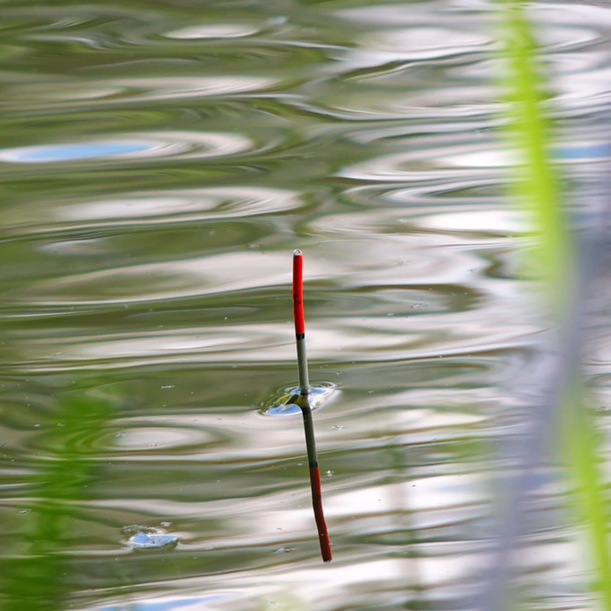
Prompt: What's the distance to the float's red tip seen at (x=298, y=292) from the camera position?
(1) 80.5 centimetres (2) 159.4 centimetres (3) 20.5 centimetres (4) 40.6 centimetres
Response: (1)

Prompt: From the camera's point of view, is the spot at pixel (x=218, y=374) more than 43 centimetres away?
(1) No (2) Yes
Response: (2)

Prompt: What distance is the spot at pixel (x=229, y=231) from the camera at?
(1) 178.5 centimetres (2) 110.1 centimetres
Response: (2)

